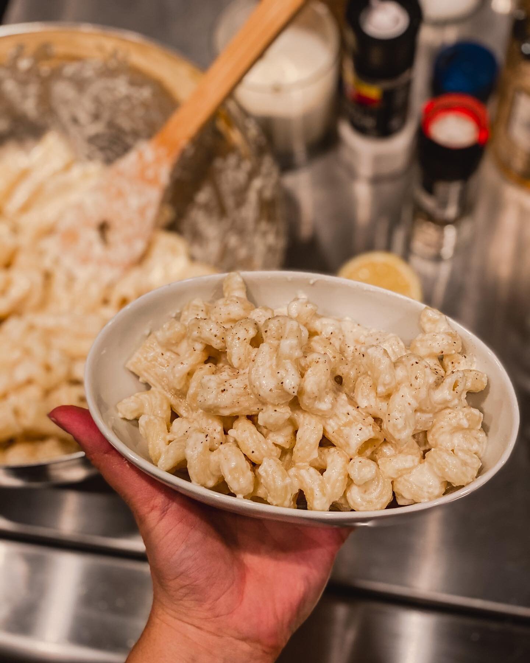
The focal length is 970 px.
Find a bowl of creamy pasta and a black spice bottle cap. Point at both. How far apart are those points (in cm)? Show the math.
Bowl of creamy pasta: pixel (300, 397), depth ≈ 46.3 cm
Black spice bottle cap: pixel (452, 137), depth ≈ 66.1 cm
Gap across the image ≈ 19.8 cm
Depth gap = 66.1 - 46.3 = 19.8 cm
Straight-line distance = √(gap across the image² + depth gap²) = √(19.8² + 19.8²) = 28.0 cm
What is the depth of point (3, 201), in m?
0.702
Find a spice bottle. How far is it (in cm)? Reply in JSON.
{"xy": [447, 172], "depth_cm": 64.9}
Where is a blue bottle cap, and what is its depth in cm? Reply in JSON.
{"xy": [465, 70], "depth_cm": 71.5}
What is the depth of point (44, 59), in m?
0.691
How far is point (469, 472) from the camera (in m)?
0.458
